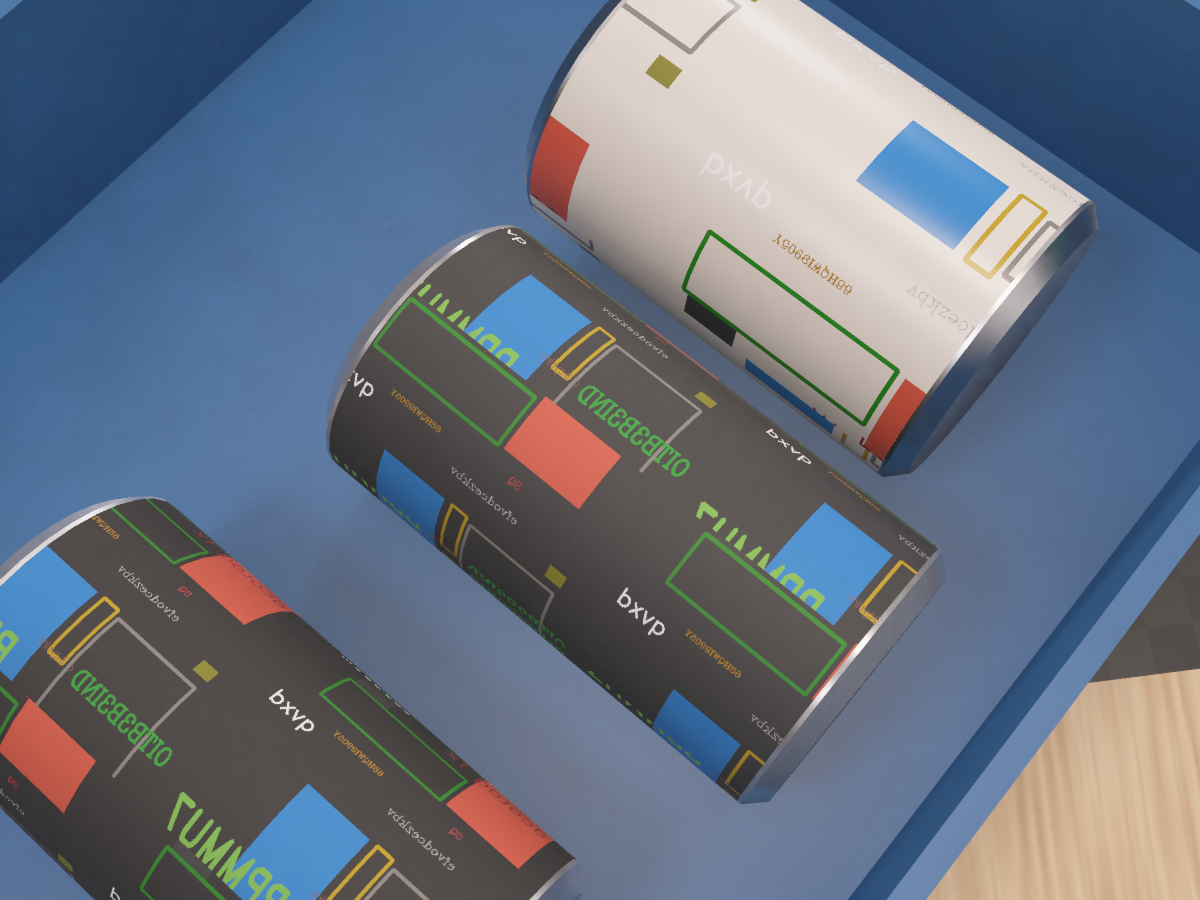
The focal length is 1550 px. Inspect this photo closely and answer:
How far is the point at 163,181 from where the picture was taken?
0.397 metres

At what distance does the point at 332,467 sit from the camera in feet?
1.212

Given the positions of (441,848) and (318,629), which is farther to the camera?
(318,629)

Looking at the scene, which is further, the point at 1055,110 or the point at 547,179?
the point at 1055,110

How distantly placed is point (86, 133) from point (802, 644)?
21.5 centimetres

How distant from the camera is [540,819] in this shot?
34.1 cm

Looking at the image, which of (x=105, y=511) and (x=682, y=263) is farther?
(x=682, y=263)

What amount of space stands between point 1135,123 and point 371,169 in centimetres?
18.8

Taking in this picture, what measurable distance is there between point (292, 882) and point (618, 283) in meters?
0.174

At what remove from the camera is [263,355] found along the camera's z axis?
0.380 m

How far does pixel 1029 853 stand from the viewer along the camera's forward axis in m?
0.342

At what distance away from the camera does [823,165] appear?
0.315 metres

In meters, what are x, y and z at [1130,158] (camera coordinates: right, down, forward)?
(0.130, -0.072, 0.382)

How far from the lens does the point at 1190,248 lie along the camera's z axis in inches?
15.41

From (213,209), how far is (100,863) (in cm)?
17.5

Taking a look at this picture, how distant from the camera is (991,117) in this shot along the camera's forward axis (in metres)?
0.405

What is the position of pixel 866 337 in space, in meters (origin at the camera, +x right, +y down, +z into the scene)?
(0.054, -0.023, 0.314)

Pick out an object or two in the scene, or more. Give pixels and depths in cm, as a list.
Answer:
- can [627,505]: 29.8 cm
